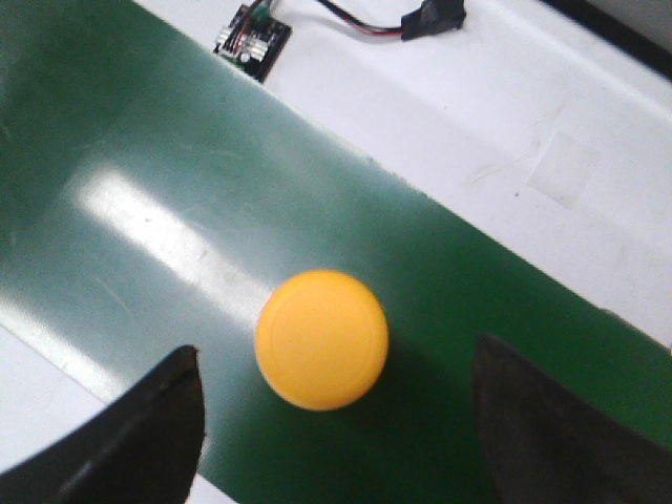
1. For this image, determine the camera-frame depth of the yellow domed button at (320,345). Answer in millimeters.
The yellow domed button at (320,345) sits about 146 mm away.
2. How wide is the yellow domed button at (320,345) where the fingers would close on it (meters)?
About 0.038 m across.
